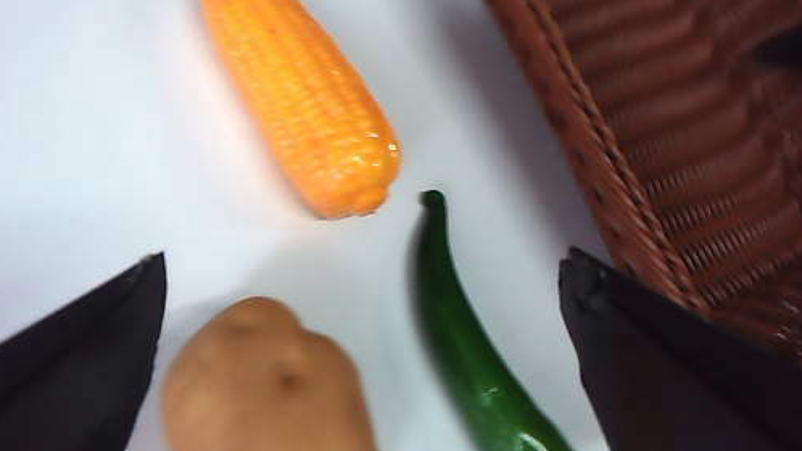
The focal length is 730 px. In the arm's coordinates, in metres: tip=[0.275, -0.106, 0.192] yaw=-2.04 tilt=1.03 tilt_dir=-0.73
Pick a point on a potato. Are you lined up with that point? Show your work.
Potato: pixel (264, 409)
Going straight down, the gripper lands at: (216, 419)
Gap right in the picture ≈ 0.013 m
Gap up in the picture ≈ 0.003 m
Picture right, in the arm's axes = (cos(yaw), sin(yaw)) = (cos(-2.04), sin(-2.04)) = (-0.452, -0.892)
Picture up, in the arm's axes = (-sin(yaw), cos(yaw)) = (0.892, -0.452)
Move = gap right * picture right + gap up * picture up = 0.013 * (-0.452, -0.892) + 0.003 * (0.892, -0.452) = (-0.003, -0.013) m
Goal = tip + move = (0.275, -0.106) + (-0.003, -0.013) = (0.272, -0.119) m
Length of the move = sqrt((-0.003)^2 + (-0.013)^2) = 0.013 m
Lined up (within 0.02 m)? 0.013 < 0.02, so yes
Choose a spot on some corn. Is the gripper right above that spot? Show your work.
Corn: pixel (329, 136)
Going straight down, the gripper lands at: (216, 419)
Gap right in the picture ≈ 0.036 m
Gap up in the picture ≈ 0.117 m
Picture right, in the arm's axes = (cos(yaw), sin(yaw)) = (cos(-2.04), sin(-2.04)) = (-0.452, -0.892)
Picture up, in the arm's axes = (-sin(yaw), cos(yaw)) = (0.892, -0.452)
Move = gap right * picture right + gap up * picture up = 0.036 * (-0.452, -0.892) + 0.117 * (0.892, -0.452) = (0.088, -0.085) m
Goal = tip + move = (0.275, -0.106) + (0.088, -0.085) = (0.363, -0.191) m
Length of the move = sqrt(0.088^2 + (-0.085)^2) = 0.122 m
Lined up (within 0.02 m)? 0.122 >= 0.02, so no
